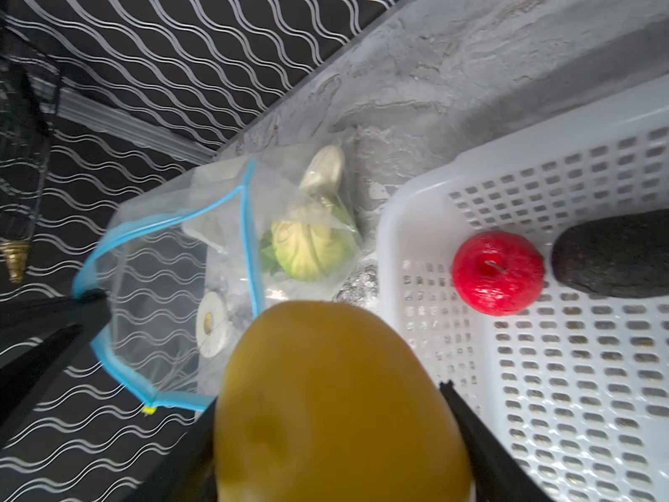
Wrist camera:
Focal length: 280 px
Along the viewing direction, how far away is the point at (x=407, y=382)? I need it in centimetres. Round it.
7 centimetres

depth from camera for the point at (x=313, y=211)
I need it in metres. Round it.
0.30 metres

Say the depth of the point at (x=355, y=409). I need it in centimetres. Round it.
7 centimetres

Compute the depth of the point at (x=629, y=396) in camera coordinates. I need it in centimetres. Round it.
18 centimetres

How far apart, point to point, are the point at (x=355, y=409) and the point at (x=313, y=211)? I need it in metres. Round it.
0.25 metres

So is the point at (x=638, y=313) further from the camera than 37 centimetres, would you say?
no

